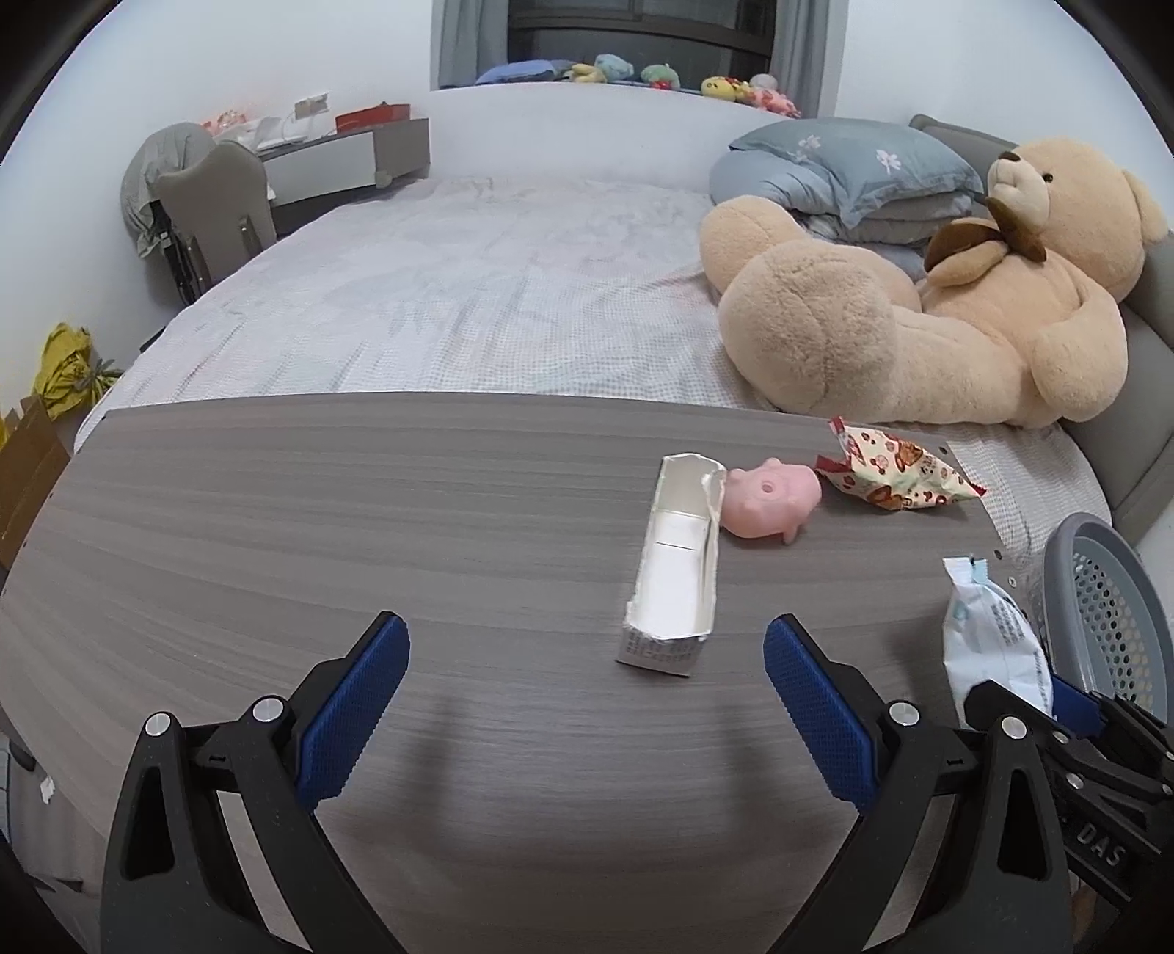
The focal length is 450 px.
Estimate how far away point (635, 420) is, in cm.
25.7
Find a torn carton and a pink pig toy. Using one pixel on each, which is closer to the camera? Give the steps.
Torn carton: pixel (676, 580), depth ≈ 14.9 cm
Pink pig toy: pixel (771, 500), depth ≈ 18.7 cm
Compare the depths: 14.9 < 18.7
Closer: torn carton
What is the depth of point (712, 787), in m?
0.130
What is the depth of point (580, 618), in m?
0.174
